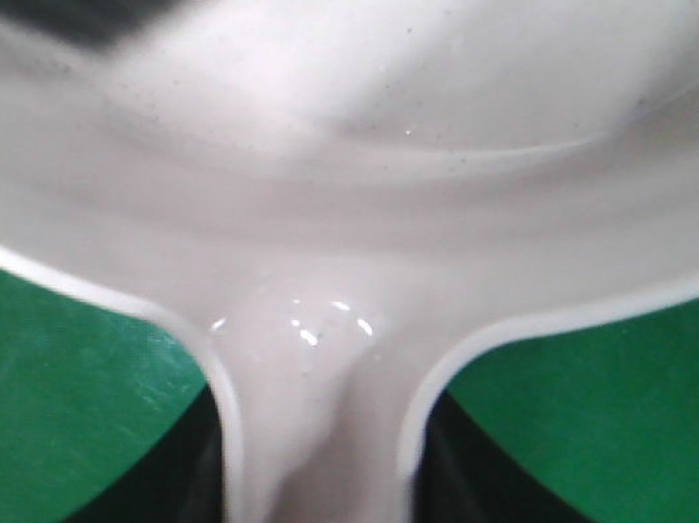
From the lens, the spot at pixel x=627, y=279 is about 12 centimeters away.
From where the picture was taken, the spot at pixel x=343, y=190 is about 14 centimeters away.
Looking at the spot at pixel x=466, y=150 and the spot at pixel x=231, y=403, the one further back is the spot at pixel x=466, y=150.
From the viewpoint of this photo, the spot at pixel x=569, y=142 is 14 centimeters away.
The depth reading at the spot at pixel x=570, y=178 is 13 centimeters.
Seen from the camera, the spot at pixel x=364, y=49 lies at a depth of 14 centimeters.
